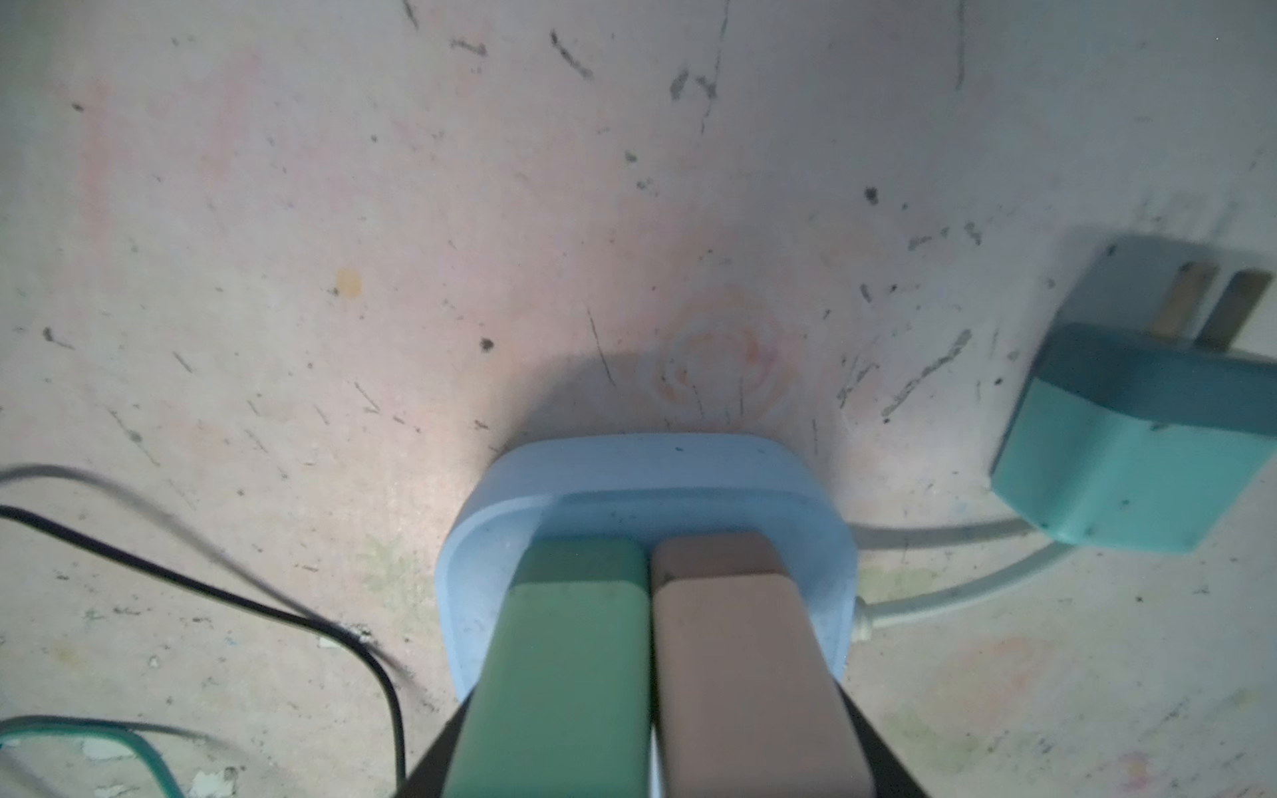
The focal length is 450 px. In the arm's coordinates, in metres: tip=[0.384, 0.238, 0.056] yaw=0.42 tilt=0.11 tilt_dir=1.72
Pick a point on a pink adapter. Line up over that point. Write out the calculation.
Pink adapter: at (732, 657)
Going straight down, the gripper lands at: (643, 546)
Offset right in the picture ~ 0.012 m
Offset up in the picture ~ 0.025 m, ignoring height (the point only appears below the landing spot because of the viewpoint)
Picture right, in the arm's axes = (cos(yaw), sin(yaw)) = (cos(0.42), sin(0.42)) = (0.913, 0.408)
Picture up, in the arm's axes = (-sin(yaw), cos(yaw)) = (-0.408, 0.913)
Move = offset right * picture right + offset up * picture up = 0.012 * (0.913, 0.408) + 0.025 * (-0.408, 0.913) = (0.001, 0.028) m
New position = tip + move = (0.384, 0.238) + (0.001, 0.028) = (0.385, 0.266) m
Distance to move = sqrt(0.001**2 + 0.028**2) = 0.028 m
Lined up already (within 0.02 m)? 0.028 >= 0.02, so no
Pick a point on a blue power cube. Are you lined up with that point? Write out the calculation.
Blue power cube: at (476, 552)
Going straight down, the gripper lands at: (643, 546)
Offset right in the picture ~ -0.036 m
Offset up in the picture ~ 0.023 m
Picture right, in the arm's axes = (cos(yaw), sin(yaw)) = (cos(0.42), sin(0.42)) = (0.913, 0.408)
Picture up, in the arm's axes = (-sin(yaw), cos(yaw)) = (-0.408, 0.913)
Move = offset right * picture right + offset up * picture up = -0.036 * (0.913, 0.408) + 0.023 * (-0.408, 0.913) = (-0.042, 0.006) m
New position = tip + move = (0.384, 0.238) + (-0.042, 0.006) = (0.342, 0.244) m
Distance to move = sqrt((-0.042)**2 + 0.006**2) = 0.042 m
Lined up (within 0.02 m)? 0.042 >= 0.02, so no
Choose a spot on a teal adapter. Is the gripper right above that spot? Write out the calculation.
Teal adapter: at (1133, 427)
Going straight down, the gripper lands at: (643, 546)
Offset right in the picture ~ 0.104 m
Offset up in the picture ~ 0.046 m
Picture right, in the arm's axes = (cos(yaw), sin(yaw)) = (cos(0.42), sin(0.42)) = (0.913, 0.408)
Picture up, in the arm's axes = (-sin(yaw), cos(yaw)) = (-0.408, 0.913)
Move = offset right * picture right + offset up * picture up = 0.104 * (0.913, 0.408) + 0.046 * (-0.408, 0.913) = (0.076, 0.084) m
New position = tip + move = (0.384, 0.238) + (0.076, 0.084) = (0.460, 0.322) m
Distance to move = sqrt(0.076**2 + 0.084**2) = 0.113 m
Lined up (within 0.02 m)? 0.113 >= 0.02, so no
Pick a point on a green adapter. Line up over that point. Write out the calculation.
Green adapter: at (1131, 466)
Going straight down, the gripper lands at: (643, 546)
Offset right in the picture ~ 0.105 m
Offset up in the picture ~ 0.037 m
Picture right, in the arm's axes = (cos(yaw), sin(yaw)) = (cos(0.42), sin(0.42)) = (0.913, 0.408)
Picture up, in the arm's axes = (-sin(yaw), cos(yaw)) = (-0.408, 0.913)
Move = offset right * picture right + offset up * picture up = 0.105 * (0.913, 0.408) + 0.037 * (-0.408, 0.913) = (0.081, 0.077) m
New position = tip + move = (0.384, 0.238) + (0.081, 0.077) = (0.465, 0.315) m
Distance to move = sqrt(0.081**2 + 0.077**2) = 0.112 m
Lined up already (within 0.02 m)? 0.112 >= 0.02, so no
